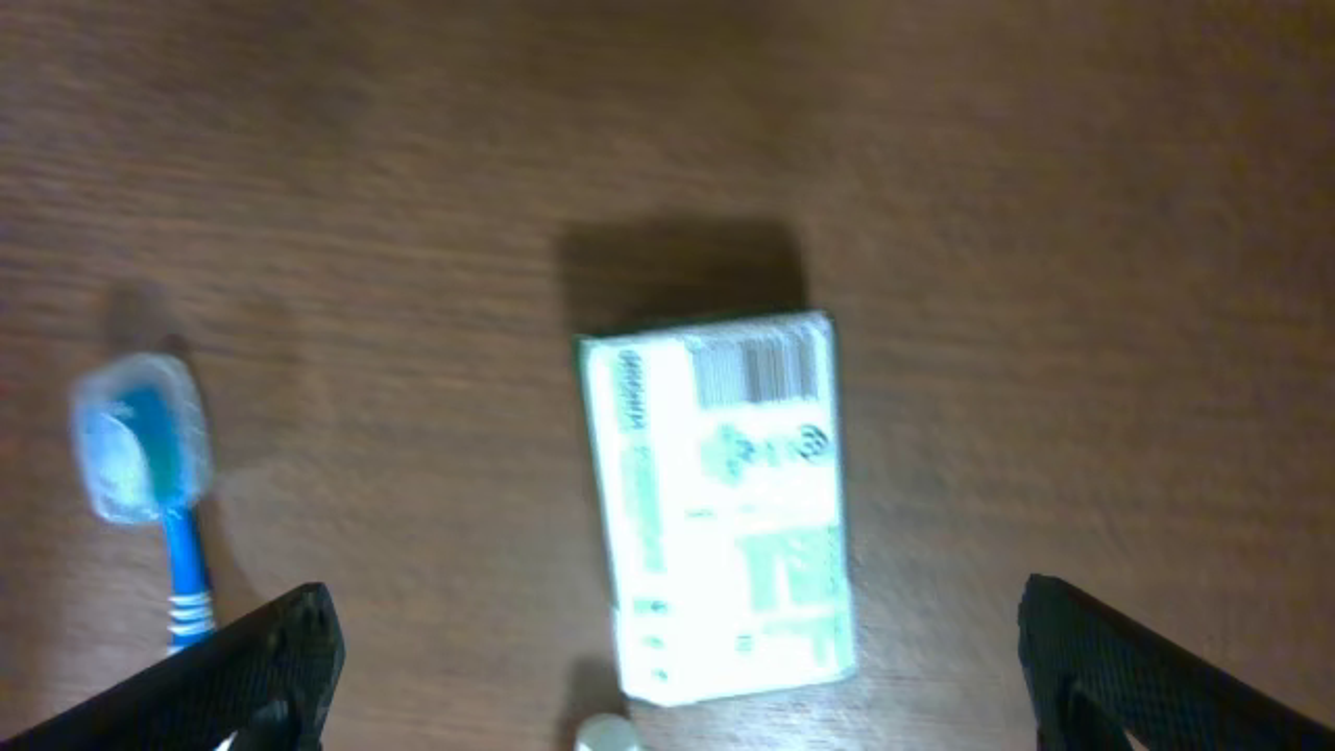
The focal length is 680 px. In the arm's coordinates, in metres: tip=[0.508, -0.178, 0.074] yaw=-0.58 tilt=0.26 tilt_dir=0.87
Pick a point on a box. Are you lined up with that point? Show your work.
Box: at (712, 395)
Spot straight below the gripper: (654, 493)
Offset right in the image ≈ 0.012 m
Offset up in the image ≈ 0.021 m
Image right, in the arm's axes = (cos(yaw), sin(yaw)) = (cos(-0.58), sin(-0.58)) = (0.836, -0.548)
Image up, in the arm's axes = (-sin(yaw), cos(yaw)) = (0.548, 0.836)
Move = offset right × image right + offset up × image up = 0.012 × (0.836, -0.548) + 0.021 × (0.548, 0.836) = (0.022, 0.011) m
Target = tip + move = (0.508, -0.178) + (0.022, 0.011) = (0.530, -0.167) m
Length of the move = √(0.022² + 0.011²) = 0.025 m
Lined up (within 0.02 m)? 0.025 ≥ 0.02, so no
